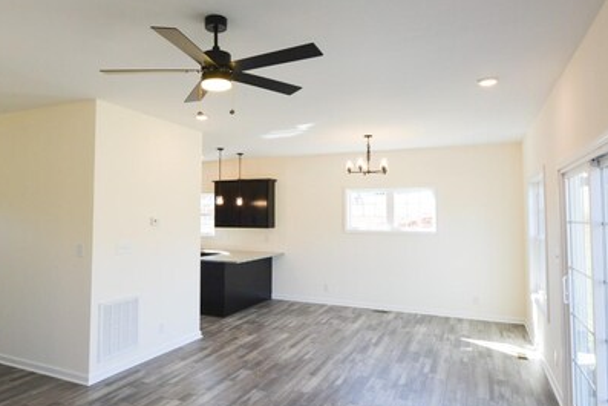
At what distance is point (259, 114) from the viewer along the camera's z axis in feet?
15.5

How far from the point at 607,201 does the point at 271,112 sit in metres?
2.98

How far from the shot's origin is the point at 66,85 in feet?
11.6

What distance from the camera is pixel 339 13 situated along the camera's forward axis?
7.94ft

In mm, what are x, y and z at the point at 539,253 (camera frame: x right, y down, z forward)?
(2810, 603, 5650)

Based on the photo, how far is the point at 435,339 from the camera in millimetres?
5921

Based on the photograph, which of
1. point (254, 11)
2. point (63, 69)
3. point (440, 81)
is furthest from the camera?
point (440, 81)

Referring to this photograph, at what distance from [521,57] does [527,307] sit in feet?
14.7

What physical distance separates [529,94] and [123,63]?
11.6 ft

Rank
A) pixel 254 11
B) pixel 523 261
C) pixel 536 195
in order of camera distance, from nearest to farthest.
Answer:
1. pixel 254 11
2. pixel 536 195
3. pixel 523 261

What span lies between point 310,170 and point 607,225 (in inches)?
218

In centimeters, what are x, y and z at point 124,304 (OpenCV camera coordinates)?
(-190, 106, 440)

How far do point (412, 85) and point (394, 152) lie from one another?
3.83 metres

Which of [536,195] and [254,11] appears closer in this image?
[254,11]

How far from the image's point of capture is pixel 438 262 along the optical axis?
7.30m

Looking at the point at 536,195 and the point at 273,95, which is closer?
the point at 273,95

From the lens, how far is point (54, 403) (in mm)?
3531

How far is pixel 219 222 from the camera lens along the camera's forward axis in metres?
8.36

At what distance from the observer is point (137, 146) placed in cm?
460

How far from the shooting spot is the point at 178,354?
491 centimetres

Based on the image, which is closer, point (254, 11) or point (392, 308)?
point (254, 11)

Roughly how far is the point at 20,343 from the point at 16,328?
0.17 meters

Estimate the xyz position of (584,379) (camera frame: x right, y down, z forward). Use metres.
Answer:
(2.01, 1.28, 3.47)
